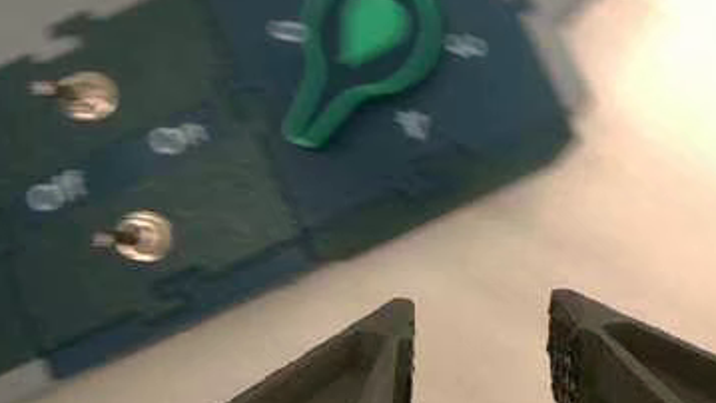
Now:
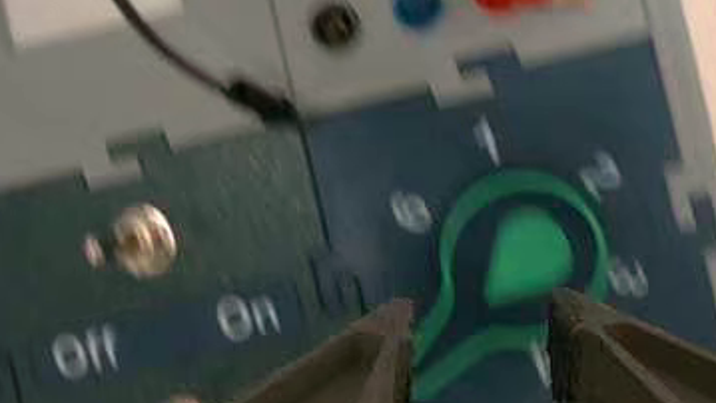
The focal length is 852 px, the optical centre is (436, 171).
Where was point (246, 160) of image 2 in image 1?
[158, 18]
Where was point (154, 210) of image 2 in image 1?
[93, 73]
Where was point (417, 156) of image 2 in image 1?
out of view
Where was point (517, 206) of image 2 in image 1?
out of view
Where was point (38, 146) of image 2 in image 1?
out of view
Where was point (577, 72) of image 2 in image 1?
out of view
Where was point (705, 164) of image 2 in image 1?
out of view
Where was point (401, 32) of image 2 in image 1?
out of view
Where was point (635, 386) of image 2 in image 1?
on the gripper
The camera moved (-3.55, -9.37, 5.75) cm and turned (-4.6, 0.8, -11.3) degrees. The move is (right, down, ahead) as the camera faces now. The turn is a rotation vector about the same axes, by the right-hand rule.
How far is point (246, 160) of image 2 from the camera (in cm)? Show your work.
Same point in image 1: (158, 18)
Lens distortion: small
With the camera's turn undone = (158, 18) rotated by (4.6, -0.8, 11.3) degrees = (182, -109)
Parallax in y = -109 − 160 = -269 px
Pixels from centre = -109 − 171 = -280 px
Depth = (focal length × move down − pixels from centre × move ahead) ÷ parallax = (852 × (-9.37) − (-280) × 5.75) ÷ (-269) = (-7983.24 − (-1610)) ÷ (-269) = -6373.24 ÷ (-269) = 23.7 cm
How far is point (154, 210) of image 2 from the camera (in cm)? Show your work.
Same point in image 1: (93, 73)
Lens distortion: small
With the camera's turn undone = (93, 73) rotated by (4.6, -0.8, 11.3) degrees = (107, -66)
Parallax in y = -66 − 210 = -276 px
Pixels from centre = -66 − 171 = -237 px
Depth = (focal length × move down − pixels from centre × move ahead) ÷ parallax = (852 × (-9.37) − (-237) × 5.75) ÷ (-276) = (-7983.24 − (-1362.75)) ÷ (-276) = -6620.49 ÷ (-276) = 24.0 cm
